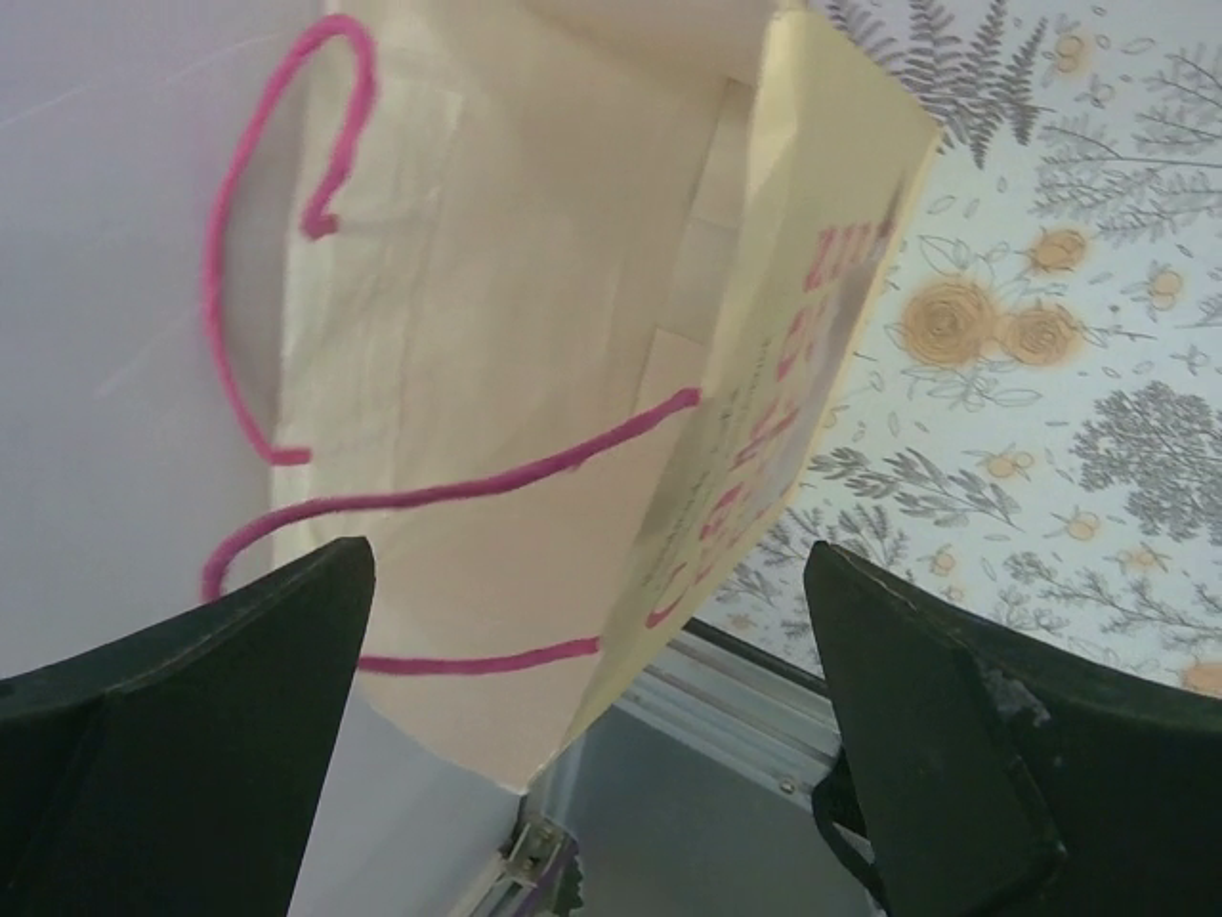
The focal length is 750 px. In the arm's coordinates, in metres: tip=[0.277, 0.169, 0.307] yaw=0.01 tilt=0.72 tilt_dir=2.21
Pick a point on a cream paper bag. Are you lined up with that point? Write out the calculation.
Cream paper bag: pixel (514, 325)
Going straight down, the gripper lands at: (651, 506)
Gap right in the picture: about -0.120 m
Gap up in the picture: about 0.020 m
Picture right, in the arm's axes = (cos(yaw), sin(yaw)) = (cos(0.01), sin(0.01)) = (1.000, 0.010)
Picture up, in the arm's axes = (-sin(yaw), cos(yaw)) = (-0.010, 1.000)
Move = gap right * picture right + gap up * picture up = -0.120 * (1.000, 0.010) + 0.020 * (-0.010, 1.000) = (-0.120, 0.019) m
Target = tip + move = (0.277, 0.169) + (-0.120, 0.019) = (0.157, 0.188) m
Distance to move = sqrt((-0.120)^2 + 0.019^2) = 0.121 m
Lined up (within 0.02 m)? 0.121 >= 0.02, so no
